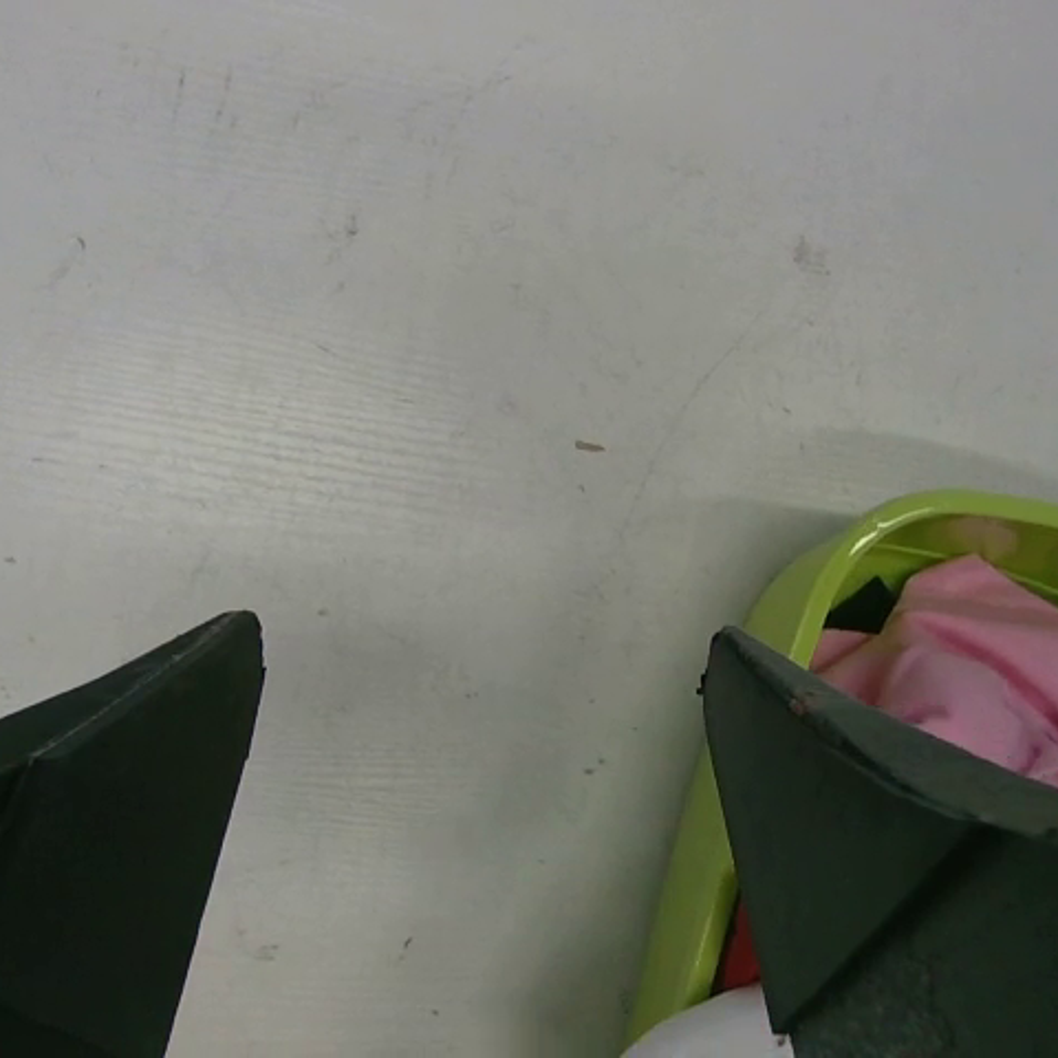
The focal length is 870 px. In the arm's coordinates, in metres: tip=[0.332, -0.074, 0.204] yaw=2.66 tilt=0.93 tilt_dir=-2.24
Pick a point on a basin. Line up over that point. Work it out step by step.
Basin: pixel (779, 607)
Going straight down, the gripper lands at: (383, 593)
Error right in the picture ≈ 0.139 m
Error up in the picture ≈ -0.003 m
Picture right, in the arm's axes = (cos(yaw), sin(yaw)) = (cos(2.66), sin(2.66)) = (-0.886, 0.463)
Picture up, in the arm's axes = (-sin(yaw), cos(yaw)) = (-0.463, -0.886)
Move = error right × picture right + error up × picture up = 0.139 × (-0.886, 0.463) + (-0.003) × (-0.463, -0.886) = (-0.122, 0.067) m
New position = tip + move = (0.332, -0.074) + (-0.122, 0.067) = (0.210, -0.007) m
Distance to move = √((-0.122)² + 0.067²) = 0.139 m
Lined up already (within 0.02 m)? 0.139 ≥ 0.02, so no
